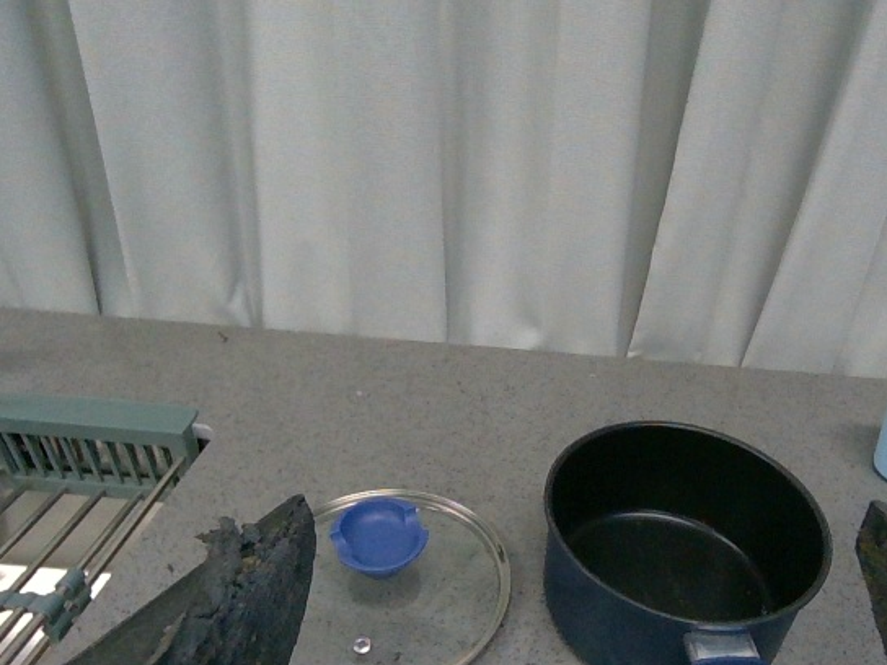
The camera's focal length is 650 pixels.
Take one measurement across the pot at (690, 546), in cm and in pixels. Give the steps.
Physical size ≈ 15.0 cm
Edges: (546, 601), (807, 602)
Size in pixels = √((807 - 546)² + (602 - 601)²) = 261 px
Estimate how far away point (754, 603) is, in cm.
43.6
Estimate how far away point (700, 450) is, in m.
0.459
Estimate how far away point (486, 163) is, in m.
0.615
